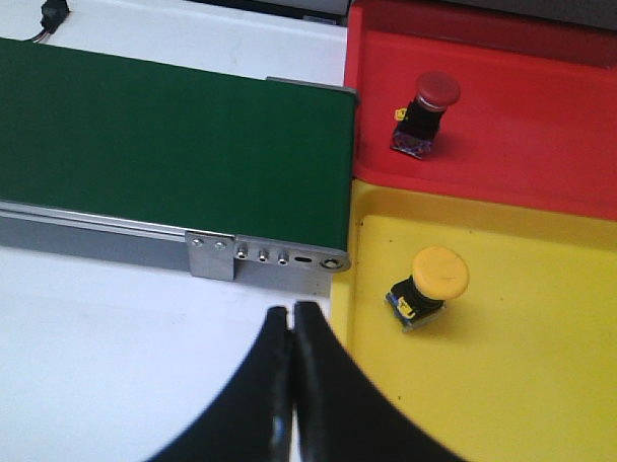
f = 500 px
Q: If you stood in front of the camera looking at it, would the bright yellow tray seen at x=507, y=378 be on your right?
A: No
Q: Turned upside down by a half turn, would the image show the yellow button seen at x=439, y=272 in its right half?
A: No
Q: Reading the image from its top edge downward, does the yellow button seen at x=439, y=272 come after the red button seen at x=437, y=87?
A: Yes
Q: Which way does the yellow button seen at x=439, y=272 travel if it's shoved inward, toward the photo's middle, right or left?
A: Left
